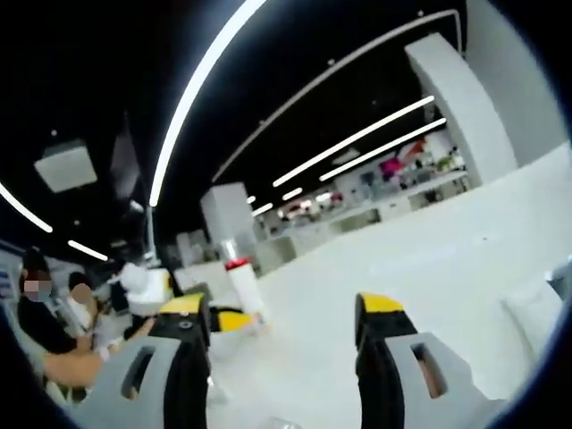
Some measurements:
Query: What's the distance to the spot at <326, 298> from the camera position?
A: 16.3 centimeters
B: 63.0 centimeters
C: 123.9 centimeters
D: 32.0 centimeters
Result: D
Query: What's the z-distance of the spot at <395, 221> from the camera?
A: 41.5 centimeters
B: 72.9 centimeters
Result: B
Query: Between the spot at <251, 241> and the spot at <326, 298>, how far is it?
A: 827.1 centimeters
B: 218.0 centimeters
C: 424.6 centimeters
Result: C
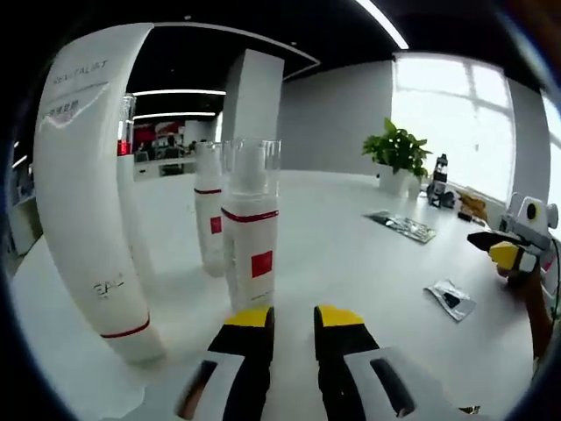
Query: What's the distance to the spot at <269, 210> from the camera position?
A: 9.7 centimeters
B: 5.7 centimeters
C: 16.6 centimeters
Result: A
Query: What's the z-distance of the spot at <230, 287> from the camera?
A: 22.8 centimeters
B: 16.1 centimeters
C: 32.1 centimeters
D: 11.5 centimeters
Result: D
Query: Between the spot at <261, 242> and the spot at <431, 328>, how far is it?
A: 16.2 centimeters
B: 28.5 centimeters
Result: A
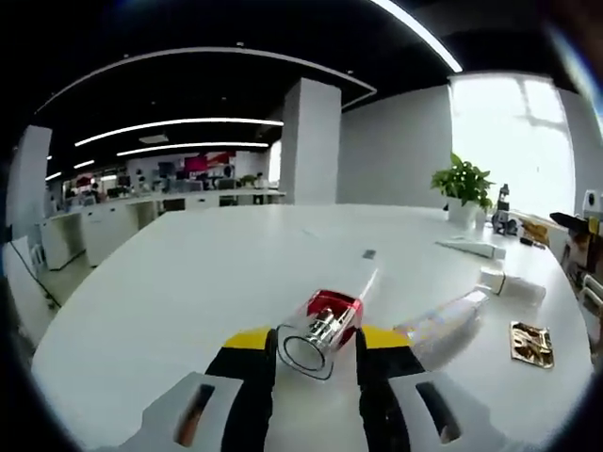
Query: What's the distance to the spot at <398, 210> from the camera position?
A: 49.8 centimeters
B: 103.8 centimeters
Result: B
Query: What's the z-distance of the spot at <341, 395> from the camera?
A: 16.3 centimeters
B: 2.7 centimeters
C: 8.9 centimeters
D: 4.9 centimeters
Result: C
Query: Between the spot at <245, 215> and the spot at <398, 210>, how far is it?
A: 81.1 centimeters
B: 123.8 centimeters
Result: A
